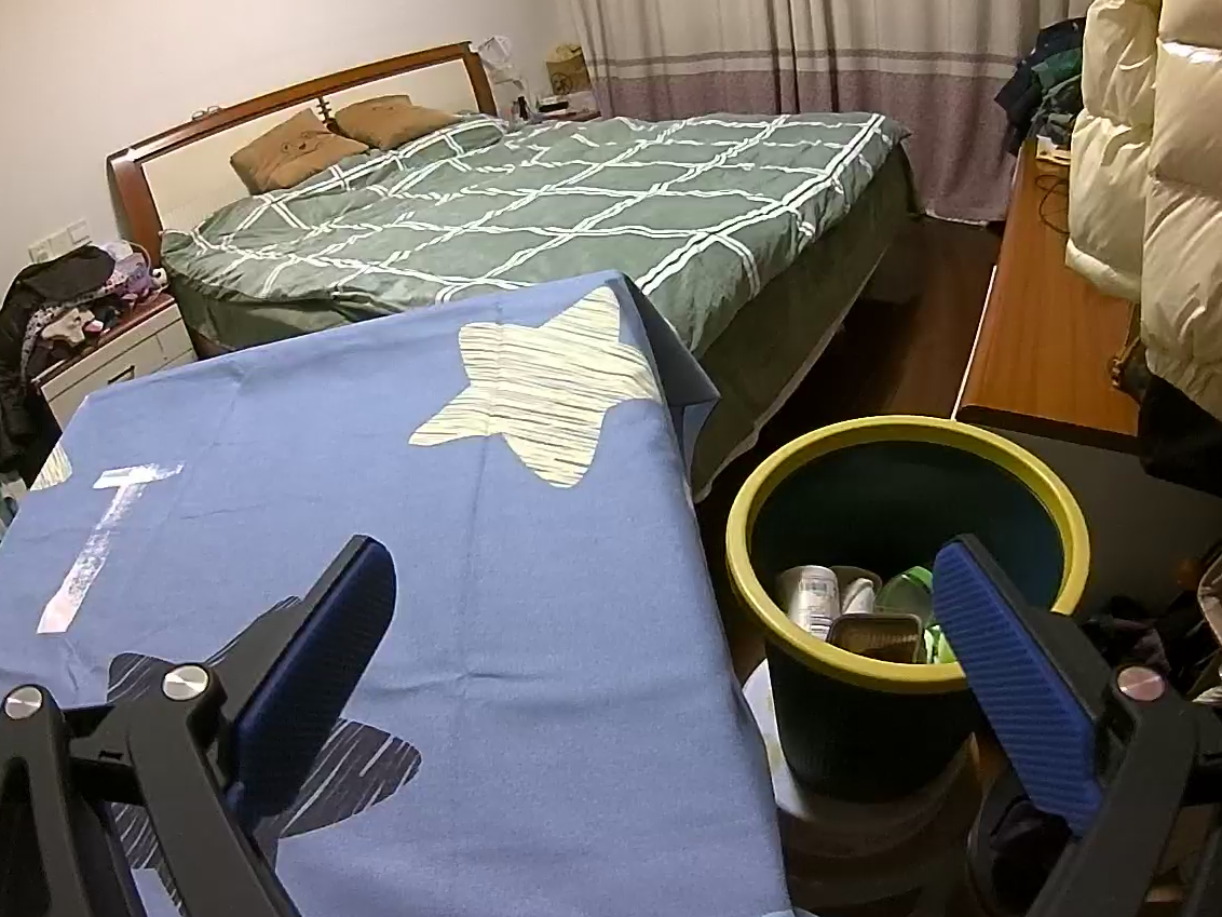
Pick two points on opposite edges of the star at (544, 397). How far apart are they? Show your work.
Physical size ~ 18.3 cm
Opposite edges: (412, 434), (651, 368)
Size in pixels = sqrt((651 - 412)**2 + (434 - 368)**2) = 248 px
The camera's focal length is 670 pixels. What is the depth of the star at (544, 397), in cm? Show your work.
Distance from the camera = focal length * physical size / size in pixels = 670 * 18.3 / 248 = 49.4 cm
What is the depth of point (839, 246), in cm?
157.7
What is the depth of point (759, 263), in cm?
117.9
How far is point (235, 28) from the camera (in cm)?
200.4
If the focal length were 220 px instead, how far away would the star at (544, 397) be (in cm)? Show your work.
Distance from the camera = focal length * physical size / size in pixels = 220 * 18.3 / 248 = 16.2 cm
